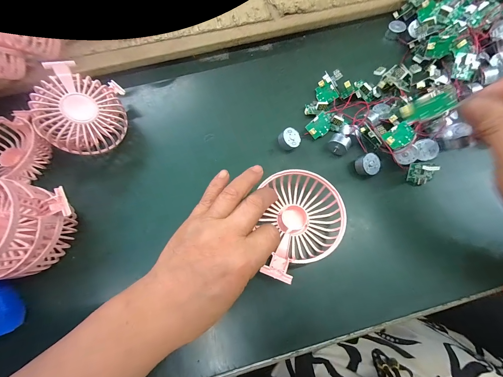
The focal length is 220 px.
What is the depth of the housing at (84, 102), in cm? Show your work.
Edges: (29, 110), (126, 110)
Actual size ≈ 11.2 cm
Apparent size = 126 - 29 = 97 px
Distance from the camera = focal length × actual size / apparent size = 220 × 11.2 / 97 = 25.4 cm
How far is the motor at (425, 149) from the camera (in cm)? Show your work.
Edges: (415, 147), (439, 147)
Actual size ≈ 2.8 cm
Apparent size = 439 - 415 = 24 px
Distance from the camera = focal length × actual size / apparent size = 220 × 2.8 / 24 = 25.7 cm
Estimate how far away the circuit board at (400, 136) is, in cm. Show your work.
Edges: (387, 145), (412, 127)
Actual size ≈ 3.3 cm
Apparent size = √((412 - 387)² + (145 - 127)²) = 31 px
Distance from the camera = focal length × actual size / apparent size = 220 × 3.3 / 31 = 23.4 cm
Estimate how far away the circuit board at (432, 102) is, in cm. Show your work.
Edges: (402, 117), (455, 89)
Actual size ≈ 4.6 cm
Apparent size = √((455 - 402)² + (117 - 89)²) = 60 px
Distance from the camera = focal length × actual size / apparent size = 220 × 4.6 / 60 = 16.9 cm
